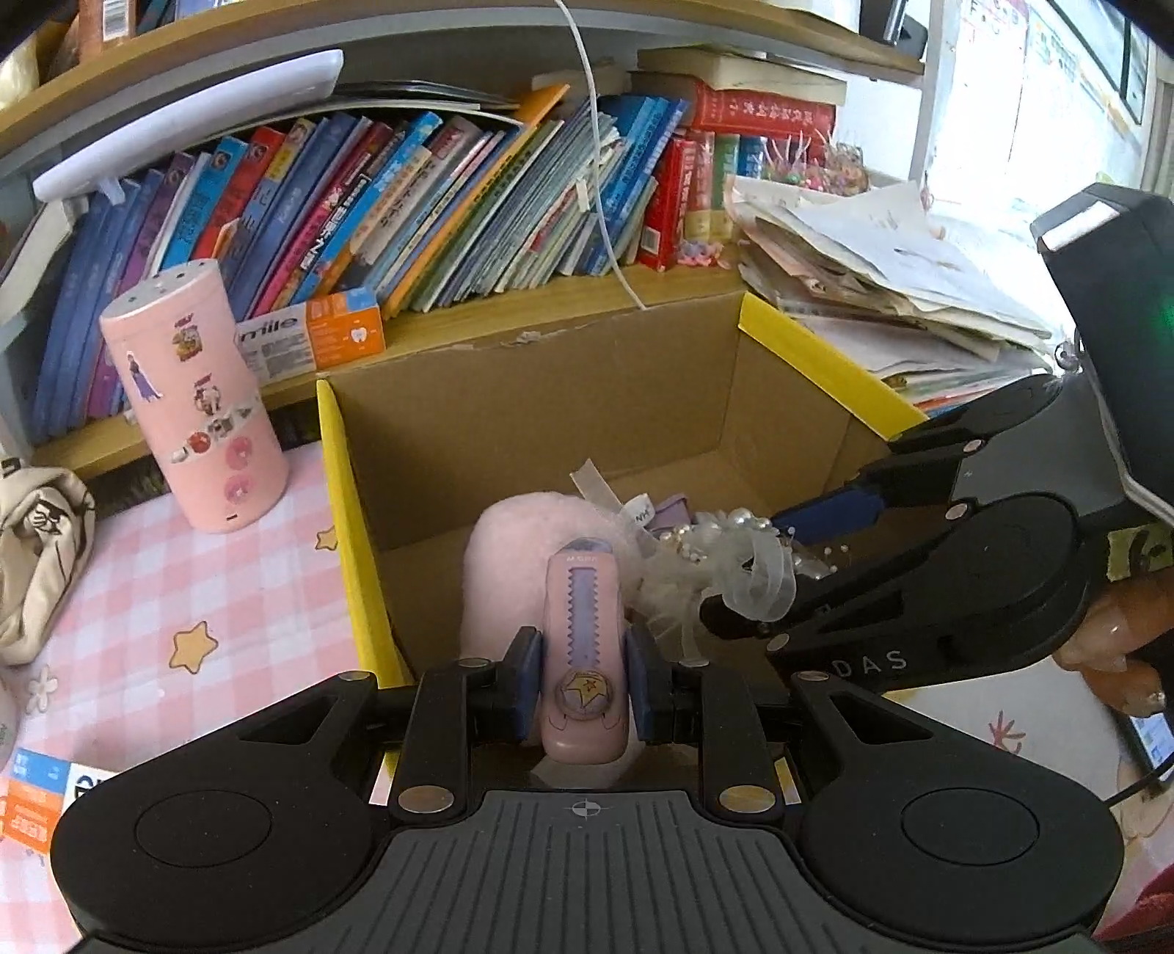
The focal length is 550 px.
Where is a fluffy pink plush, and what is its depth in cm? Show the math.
Pixel: (513, 541)
Edges: (463, 601), (612, 513)
Apparent size = sqrt((612 - 463)^2 + (601 - 513)^2) = 173 px
True size ≈ 7.2 cm
Depth = focal length * true size / apparent size = 550 * 7.2 / 173 = 22.9 cm
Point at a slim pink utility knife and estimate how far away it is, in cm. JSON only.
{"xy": [584, 652], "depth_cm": 13.8}
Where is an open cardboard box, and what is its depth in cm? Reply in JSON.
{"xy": [513, 412], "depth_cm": 27.5}
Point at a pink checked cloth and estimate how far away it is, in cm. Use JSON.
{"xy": [182, 587], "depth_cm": 27.4}
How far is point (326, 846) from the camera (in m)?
0.048
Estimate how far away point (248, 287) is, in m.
0.354
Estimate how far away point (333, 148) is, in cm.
31.9
